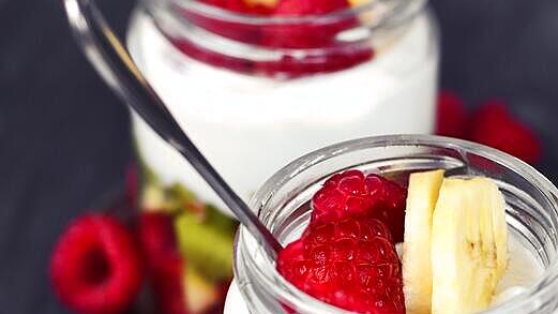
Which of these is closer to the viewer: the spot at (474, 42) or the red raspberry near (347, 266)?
Closer: the red raspberry near (347, 266)
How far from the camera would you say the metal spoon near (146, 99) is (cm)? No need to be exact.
Around 48 centimeters.
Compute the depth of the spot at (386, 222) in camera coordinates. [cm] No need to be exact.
Estimated at 47 centimeters.
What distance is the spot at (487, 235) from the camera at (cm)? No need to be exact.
46 centimeters from the camera.
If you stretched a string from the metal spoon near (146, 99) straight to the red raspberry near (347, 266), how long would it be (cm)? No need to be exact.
Estimated: 6 centimeters.
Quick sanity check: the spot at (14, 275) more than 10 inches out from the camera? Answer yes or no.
Yes
